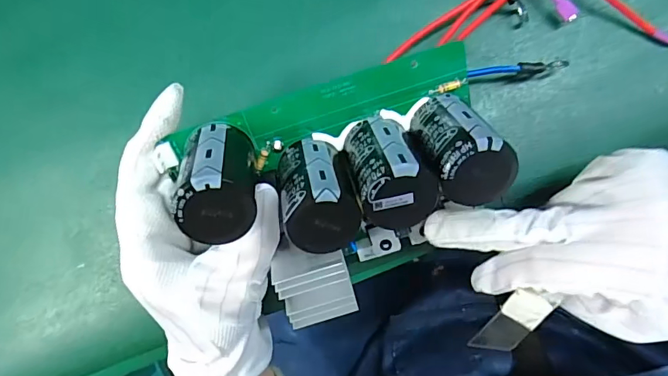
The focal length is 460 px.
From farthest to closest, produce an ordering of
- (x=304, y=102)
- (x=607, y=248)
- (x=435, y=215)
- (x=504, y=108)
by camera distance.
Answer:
(x=504, y=108) → (x=435, y=215) → (x=304, y=102) → (x=607, y=248)

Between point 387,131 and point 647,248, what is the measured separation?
11.9cm

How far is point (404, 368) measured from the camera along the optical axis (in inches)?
14.99

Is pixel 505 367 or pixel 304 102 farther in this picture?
pixel 505 367

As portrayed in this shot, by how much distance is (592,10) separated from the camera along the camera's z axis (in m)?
0.27

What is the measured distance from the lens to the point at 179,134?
9.02 inches

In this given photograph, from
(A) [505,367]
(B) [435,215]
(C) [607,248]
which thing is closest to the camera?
(C) [607,248]

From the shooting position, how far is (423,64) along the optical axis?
226 millimetres

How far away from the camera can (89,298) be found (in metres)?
0.32

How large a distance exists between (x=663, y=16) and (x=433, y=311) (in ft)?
0.89

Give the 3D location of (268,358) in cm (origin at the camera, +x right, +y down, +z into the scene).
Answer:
(-4.1, 10.5, 28.2)

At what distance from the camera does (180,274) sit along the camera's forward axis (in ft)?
0.75

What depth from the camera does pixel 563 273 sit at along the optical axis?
203 millimetres

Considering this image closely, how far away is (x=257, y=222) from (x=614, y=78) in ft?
0.74

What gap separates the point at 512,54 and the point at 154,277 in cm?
23.6

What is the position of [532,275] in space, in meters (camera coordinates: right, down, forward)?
(0.091, 0.040, 0.210)

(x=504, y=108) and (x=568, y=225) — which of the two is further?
(x=504, y=108)

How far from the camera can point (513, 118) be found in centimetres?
27.8

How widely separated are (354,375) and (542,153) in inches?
10.01

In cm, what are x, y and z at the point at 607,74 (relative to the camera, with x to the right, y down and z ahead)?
(16.2, -6.7, 27.1)

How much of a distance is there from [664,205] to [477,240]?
7.9 cm

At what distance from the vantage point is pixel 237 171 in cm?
19.8
